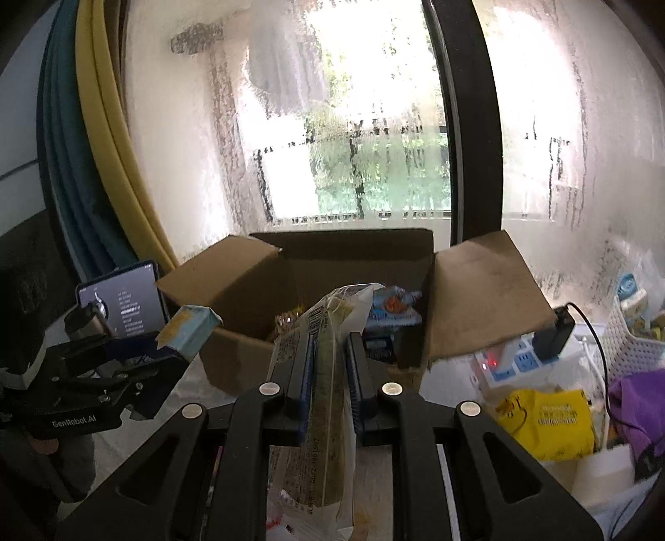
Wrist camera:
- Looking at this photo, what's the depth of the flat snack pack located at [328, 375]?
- 10.4 centimeters
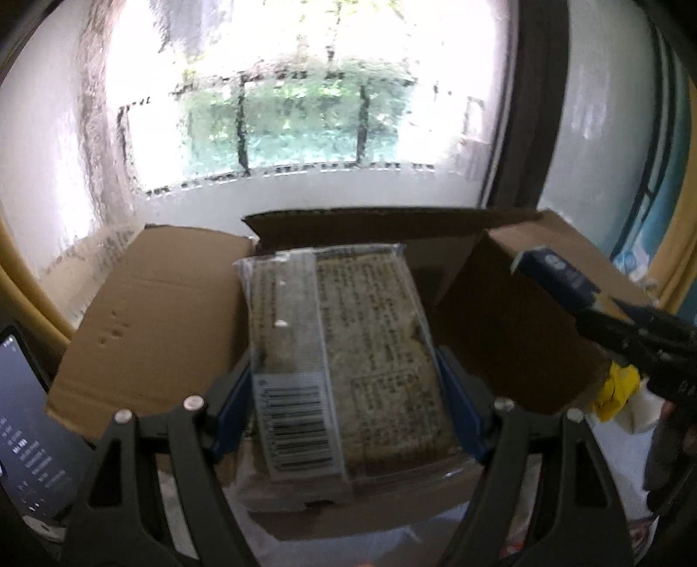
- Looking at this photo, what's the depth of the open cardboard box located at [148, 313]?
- 13.4 centimeters
